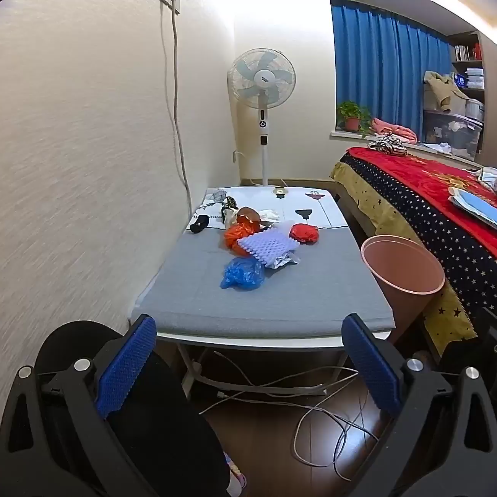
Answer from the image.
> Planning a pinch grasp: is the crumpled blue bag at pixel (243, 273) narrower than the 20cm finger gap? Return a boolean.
True
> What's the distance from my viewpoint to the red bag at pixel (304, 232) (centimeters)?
59cm
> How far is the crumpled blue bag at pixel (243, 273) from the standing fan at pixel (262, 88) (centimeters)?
133cm
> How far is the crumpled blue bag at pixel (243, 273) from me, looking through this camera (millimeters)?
446mm
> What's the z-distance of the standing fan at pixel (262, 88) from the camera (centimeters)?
124cm
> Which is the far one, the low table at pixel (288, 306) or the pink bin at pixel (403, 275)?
The pink bin
